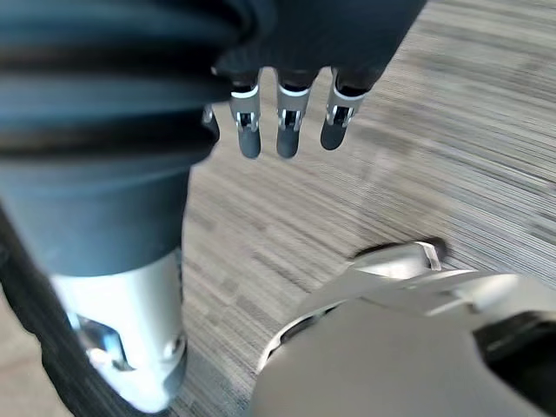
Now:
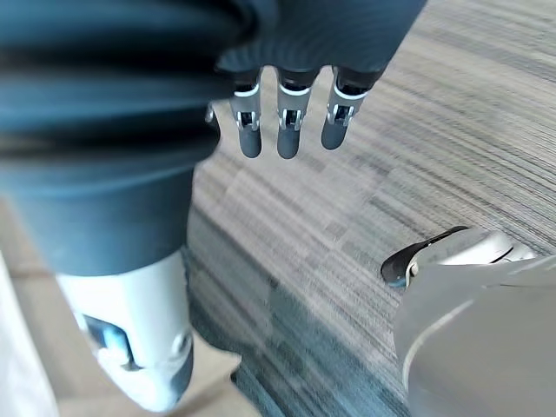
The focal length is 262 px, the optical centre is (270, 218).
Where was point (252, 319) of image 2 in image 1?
hidden
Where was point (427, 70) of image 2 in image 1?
[274, 118]
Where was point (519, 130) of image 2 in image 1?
[344, 170]
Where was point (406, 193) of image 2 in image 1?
[265, 230]
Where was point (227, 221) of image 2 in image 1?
hidden
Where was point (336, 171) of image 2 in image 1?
[209, 213]
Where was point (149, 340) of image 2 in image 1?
on the gripper
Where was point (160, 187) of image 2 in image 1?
on the gripper
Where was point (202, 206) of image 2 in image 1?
hidden
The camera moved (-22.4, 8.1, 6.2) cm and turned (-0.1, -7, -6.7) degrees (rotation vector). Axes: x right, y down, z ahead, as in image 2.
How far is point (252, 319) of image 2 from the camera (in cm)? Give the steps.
In image 1: hidden, so can't triangulate
Depth ≈ 63.6 cm
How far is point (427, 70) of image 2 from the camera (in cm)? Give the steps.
In image 1: (274, 118)
Lens distortion: small
Corrected for the turn = (274, 118) rotated by (0.1, 7, 6.7) degrees = (318, 119)
Disparity in x = 318 - 427 = -109 px
Pixels from centre = 318 - 270 = 48 px
Depth = (focal length * move right - pixels from centre * move ahead) / disparity = (262 * (-22.4) - 48 * 6.2) / (-109) = (-5868.8 - 297.6) / (-109) = -6166.4 / (-109) = 56.6 cm
